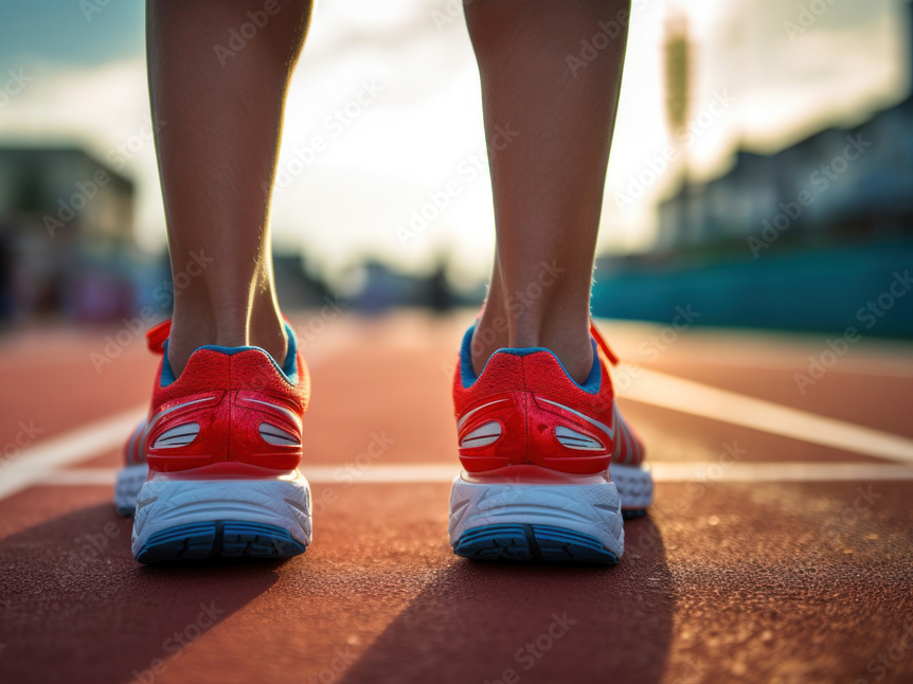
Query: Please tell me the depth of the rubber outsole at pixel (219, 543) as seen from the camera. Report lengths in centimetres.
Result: Close to 44.7 centimetres.
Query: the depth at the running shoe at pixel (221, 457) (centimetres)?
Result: Somewhere near 46.7 centimetres.
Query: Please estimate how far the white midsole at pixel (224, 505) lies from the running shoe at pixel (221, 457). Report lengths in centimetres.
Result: It's about 2.5 centimetres.
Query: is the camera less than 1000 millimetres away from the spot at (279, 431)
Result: Yes.
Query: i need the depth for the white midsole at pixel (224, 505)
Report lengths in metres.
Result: I'd estimate 0.453 metres.
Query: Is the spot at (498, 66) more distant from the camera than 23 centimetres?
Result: Yes.
